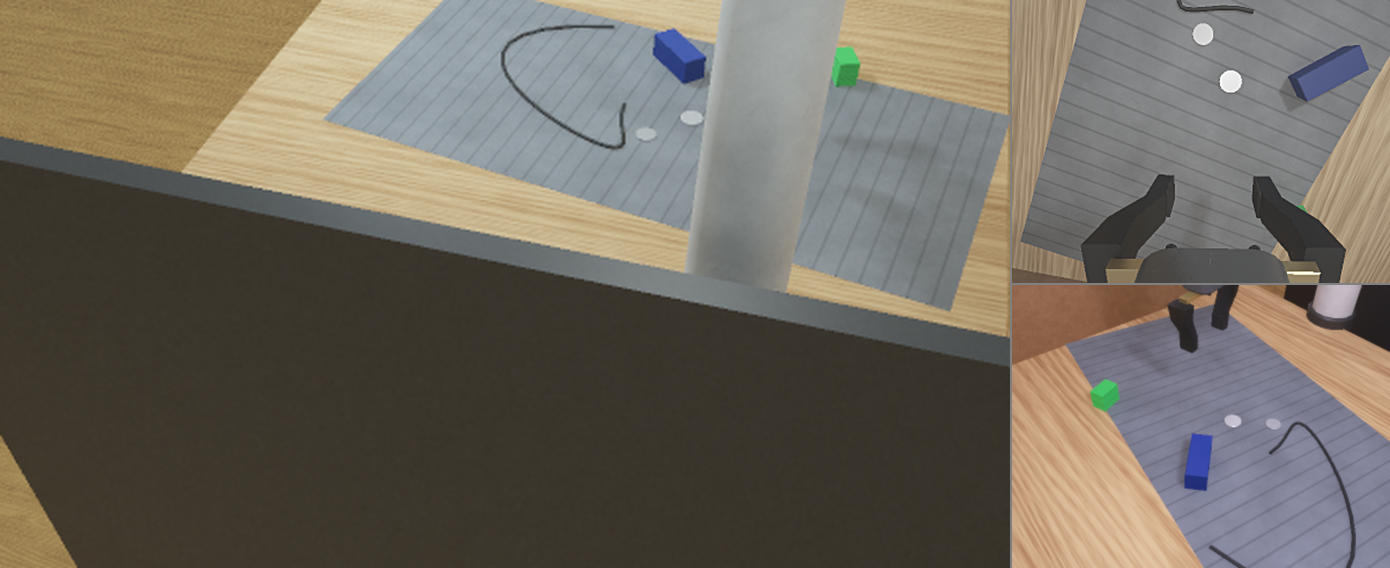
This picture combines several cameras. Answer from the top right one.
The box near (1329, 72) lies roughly 151 mm from the fingertips.
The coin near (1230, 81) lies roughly 118 mm from the fingertips.
